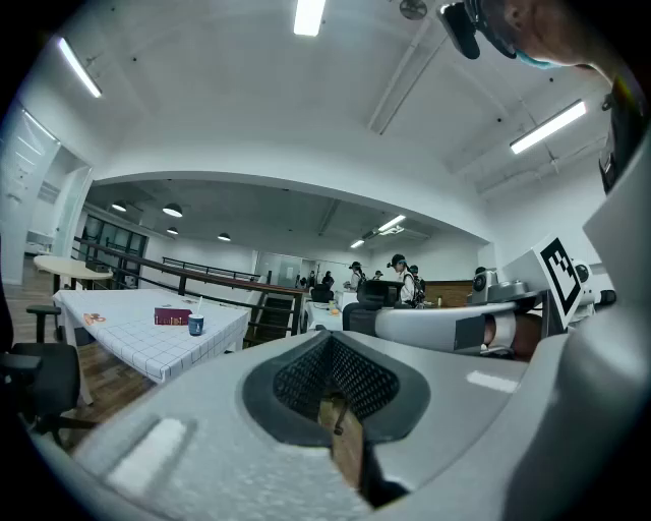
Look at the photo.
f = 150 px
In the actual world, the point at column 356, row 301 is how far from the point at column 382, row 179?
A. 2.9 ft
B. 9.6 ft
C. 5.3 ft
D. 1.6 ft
C
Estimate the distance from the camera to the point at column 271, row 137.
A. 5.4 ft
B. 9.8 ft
A
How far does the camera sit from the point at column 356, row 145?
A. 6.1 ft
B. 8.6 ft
A
